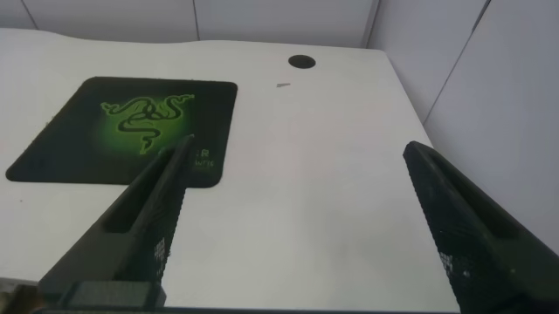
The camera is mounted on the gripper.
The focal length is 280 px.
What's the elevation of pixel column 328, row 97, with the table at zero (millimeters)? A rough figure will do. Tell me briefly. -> Its height is 0 millimeters.
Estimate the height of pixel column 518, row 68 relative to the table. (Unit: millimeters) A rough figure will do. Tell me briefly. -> It's 146 millimeters up.
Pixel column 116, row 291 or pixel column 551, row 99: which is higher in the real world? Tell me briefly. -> It's pixel column 116, row 291.
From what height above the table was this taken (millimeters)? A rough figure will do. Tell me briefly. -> The camera is at 298 millimeters.
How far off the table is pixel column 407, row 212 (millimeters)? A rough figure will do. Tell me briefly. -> It's 0 millimeters up.
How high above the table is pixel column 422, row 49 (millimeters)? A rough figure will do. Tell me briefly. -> Its height is 74 millimeters.
